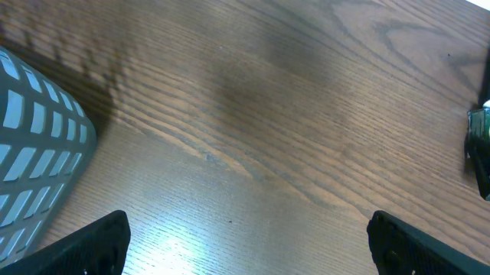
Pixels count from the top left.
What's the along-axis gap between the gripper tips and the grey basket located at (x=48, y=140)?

9.4 cm

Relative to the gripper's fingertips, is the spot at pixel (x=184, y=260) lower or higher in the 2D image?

lower

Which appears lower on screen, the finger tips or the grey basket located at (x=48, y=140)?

the finger tips

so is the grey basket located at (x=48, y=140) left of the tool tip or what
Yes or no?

yes

